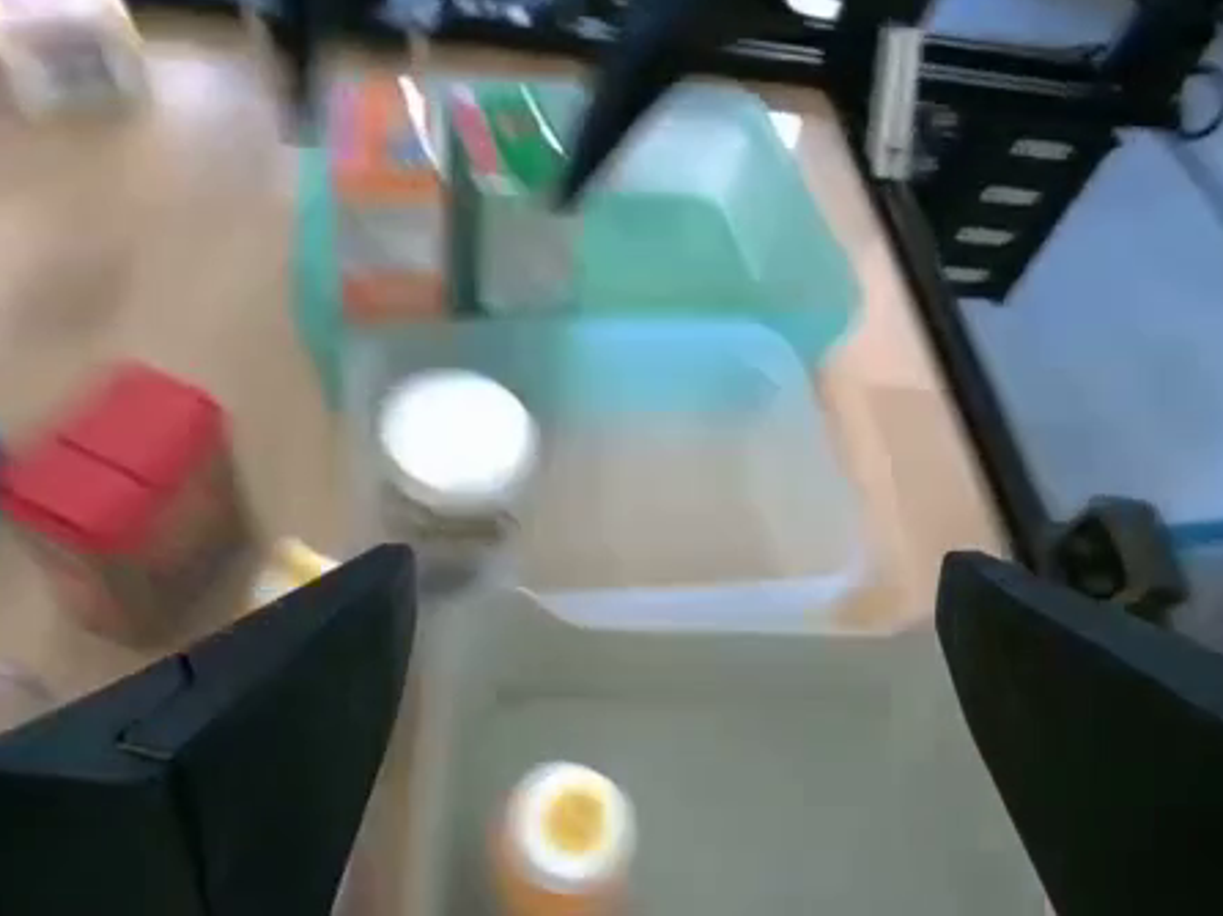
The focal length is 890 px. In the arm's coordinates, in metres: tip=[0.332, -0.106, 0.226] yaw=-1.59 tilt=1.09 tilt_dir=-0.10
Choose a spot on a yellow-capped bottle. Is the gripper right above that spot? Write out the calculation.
Yellow-capped bottle: at (571, 826)
Spot straight below the gripper: (549, 895)
Gap right in the image: about 0.004 m
Gap up in the image: about 0.013 m
Image right, in the arm's axes = (cos(yaw), sin(yaw)) = (cos(-1.59), sin(-1.59)) = (-0.019, -1.000)
Image up, in the arm's axes = (-sin(yaw), cos(yaw)) = (1.000, -0.019)
Move = gap right * image right + gap up * image up = 0.004 * (-0.019, -1.000) + 0.013 * (1.000, -0.019) = (0.013, -0.004) m
Target = tip + move = (0.332, -0.106) + (0.013, -0.004) = (0.345, -0.110) m
Length of the move = sqrt(0.013^2 + (-0.004)^2) = 0.014 m
Lined up (within 0.02 m)? 0.014 < 0.02, so yes
